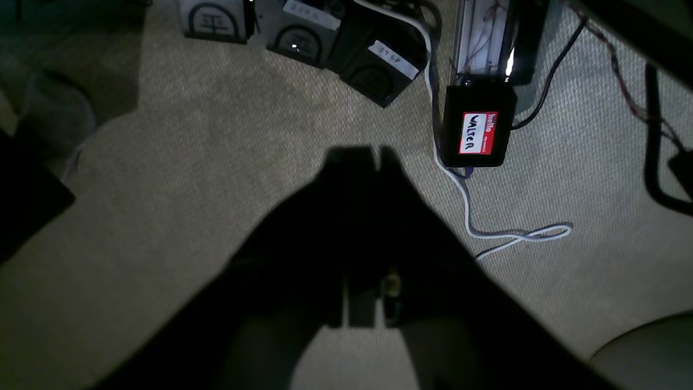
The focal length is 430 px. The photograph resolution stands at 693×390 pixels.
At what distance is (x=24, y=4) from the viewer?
0.622 metres

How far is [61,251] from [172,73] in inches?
20.61

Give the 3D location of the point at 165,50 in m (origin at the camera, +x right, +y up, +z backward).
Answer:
(-0.274, 0.220, -0.652)

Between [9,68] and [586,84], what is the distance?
0.909 m

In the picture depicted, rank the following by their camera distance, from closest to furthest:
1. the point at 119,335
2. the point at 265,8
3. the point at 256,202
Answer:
the point at 265,8 < the point at 256,202 < the point at 119,335

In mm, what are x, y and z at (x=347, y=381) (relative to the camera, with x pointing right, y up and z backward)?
(4, -494, -1119)

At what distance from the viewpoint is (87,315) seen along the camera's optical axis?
1.053 metres

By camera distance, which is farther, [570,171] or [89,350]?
[89,350]

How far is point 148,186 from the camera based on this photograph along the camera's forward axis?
80.9 cm

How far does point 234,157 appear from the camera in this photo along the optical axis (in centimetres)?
75.8

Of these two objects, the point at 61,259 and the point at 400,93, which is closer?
the point at 400,93

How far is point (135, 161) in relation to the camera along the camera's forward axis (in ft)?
2.544

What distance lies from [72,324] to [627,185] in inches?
50.51

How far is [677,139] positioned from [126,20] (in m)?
0.876

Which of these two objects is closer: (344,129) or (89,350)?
(344,129)

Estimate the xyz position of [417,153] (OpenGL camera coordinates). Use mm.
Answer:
(122, 72, -728)

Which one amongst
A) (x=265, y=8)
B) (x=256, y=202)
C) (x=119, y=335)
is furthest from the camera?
(x=119, y=335)

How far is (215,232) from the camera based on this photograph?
0.865 meters

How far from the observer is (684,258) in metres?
0.847

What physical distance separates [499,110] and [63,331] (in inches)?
45.73

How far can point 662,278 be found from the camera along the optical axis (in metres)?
0.886

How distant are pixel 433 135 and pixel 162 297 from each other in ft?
2.368

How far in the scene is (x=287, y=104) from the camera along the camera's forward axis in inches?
27.31
